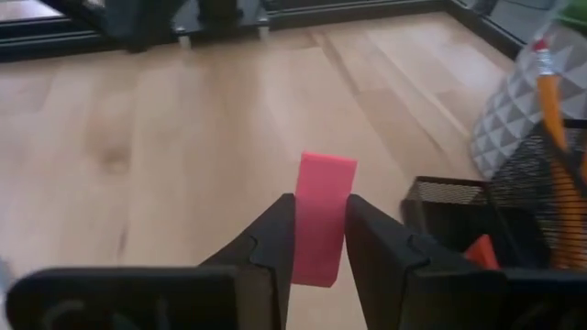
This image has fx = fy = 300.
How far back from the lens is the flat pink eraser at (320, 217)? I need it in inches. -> 4 inches.
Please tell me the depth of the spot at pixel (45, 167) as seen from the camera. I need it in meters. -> 0.26 meters.
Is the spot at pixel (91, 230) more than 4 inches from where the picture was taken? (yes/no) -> Yes.
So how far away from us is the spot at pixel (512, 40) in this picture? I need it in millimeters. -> 395 millimeters.
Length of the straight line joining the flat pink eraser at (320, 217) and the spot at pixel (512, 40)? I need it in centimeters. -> 44 centimeters.
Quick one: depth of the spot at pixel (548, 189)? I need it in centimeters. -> 17 centimeters.
